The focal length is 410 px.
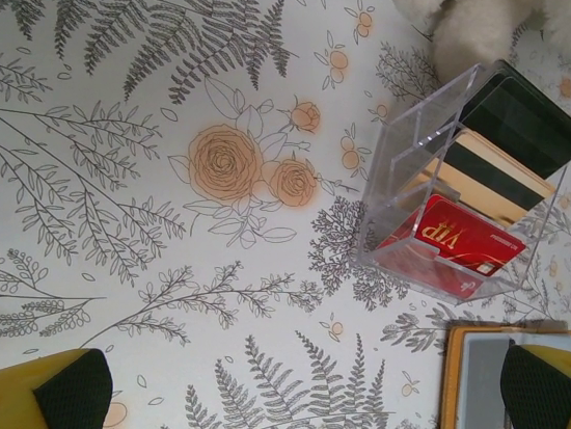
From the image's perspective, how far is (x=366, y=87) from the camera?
0.840 ft

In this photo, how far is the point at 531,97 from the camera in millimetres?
214

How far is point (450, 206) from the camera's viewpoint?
22.2 centimetres

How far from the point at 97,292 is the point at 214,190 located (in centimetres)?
7.2

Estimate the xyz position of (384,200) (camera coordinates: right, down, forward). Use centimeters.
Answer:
(6.1, -0.8, 24.7)

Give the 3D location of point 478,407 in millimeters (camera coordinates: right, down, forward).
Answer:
(137, 138, 281)

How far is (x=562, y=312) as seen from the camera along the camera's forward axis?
1.153ft

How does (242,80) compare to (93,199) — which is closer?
(93,199)

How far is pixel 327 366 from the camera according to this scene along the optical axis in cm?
23.6

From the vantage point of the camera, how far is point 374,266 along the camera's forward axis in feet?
0.80

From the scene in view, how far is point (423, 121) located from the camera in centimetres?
23.3

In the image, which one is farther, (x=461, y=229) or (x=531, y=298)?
(x=531, y=298)

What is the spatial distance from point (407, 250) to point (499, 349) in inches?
5.57

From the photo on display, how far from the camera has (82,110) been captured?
0.596ft

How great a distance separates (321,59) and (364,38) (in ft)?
0.13

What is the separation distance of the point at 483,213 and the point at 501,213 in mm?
13

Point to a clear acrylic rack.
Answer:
(398, 165)

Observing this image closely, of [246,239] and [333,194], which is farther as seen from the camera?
[333,194]
